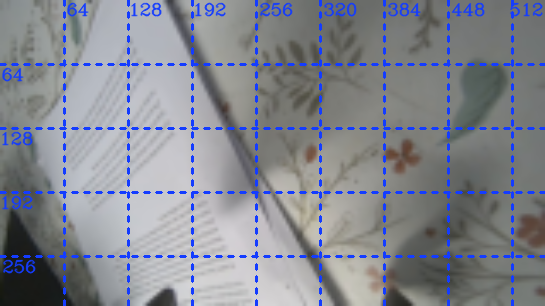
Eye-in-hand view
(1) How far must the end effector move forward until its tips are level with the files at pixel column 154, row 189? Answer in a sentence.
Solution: Along where the gripper points, the separation between its tips and the files at pixel column 154, row 189 is 77 millimeters.
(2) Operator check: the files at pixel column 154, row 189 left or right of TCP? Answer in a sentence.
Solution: With the gripper as reference, the files at pixel column 154, row 189 sit to the left.
